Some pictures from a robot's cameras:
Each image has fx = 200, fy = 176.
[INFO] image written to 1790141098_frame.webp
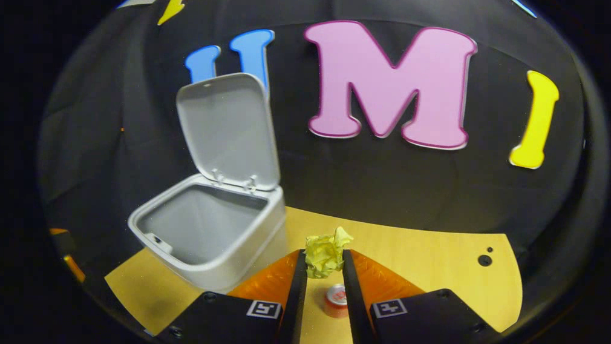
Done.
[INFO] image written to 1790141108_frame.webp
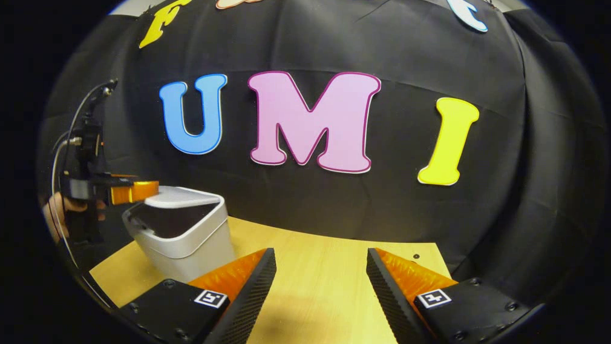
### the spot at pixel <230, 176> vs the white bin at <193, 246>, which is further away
The spot at pixel <230, 176>.

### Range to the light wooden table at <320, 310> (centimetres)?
~39.9 cm.

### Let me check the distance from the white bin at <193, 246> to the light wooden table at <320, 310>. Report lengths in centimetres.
~38.2 cm.

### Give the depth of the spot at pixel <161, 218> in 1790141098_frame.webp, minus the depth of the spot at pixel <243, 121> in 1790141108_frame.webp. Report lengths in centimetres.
-29.7 cm.

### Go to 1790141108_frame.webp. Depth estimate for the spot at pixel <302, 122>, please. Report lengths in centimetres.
~52.5 cm.

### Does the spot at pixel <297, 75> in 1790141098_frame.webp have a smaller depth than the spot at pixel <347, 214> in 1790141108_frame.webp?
Yep.

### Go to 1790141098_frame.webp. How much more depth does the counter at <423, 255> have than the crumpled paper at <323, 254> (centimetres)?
~31.3 cm.

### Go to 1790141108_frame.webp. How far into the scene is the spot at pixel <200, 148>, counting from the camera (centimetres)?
~63.2 cm.

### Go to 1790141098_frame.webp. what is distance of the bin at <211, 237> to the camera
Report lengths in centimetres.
~39.9 cm.

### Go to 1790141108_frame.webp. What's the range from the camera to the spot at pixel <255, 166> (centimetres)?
~63.7 cm.

